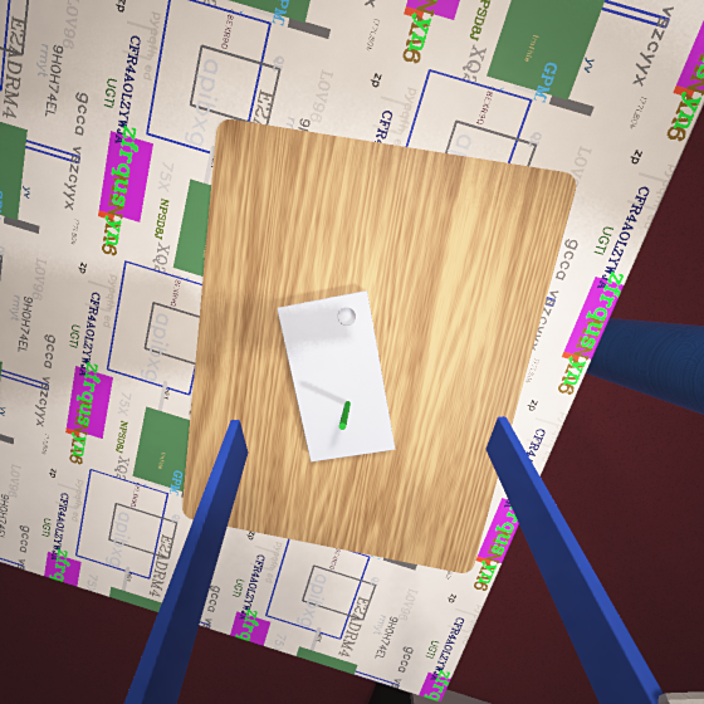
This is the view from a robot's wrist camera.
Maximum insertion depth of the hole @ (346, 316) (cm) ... 0.5
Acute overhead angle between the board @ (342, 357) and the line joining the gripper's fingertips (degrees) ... 79
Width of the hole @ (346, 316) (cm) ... 1.2
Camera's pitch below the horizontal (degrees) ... 80
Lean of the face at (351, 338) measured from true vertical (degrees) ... 90
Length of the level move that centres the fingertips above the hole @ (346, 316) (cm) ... 4.3
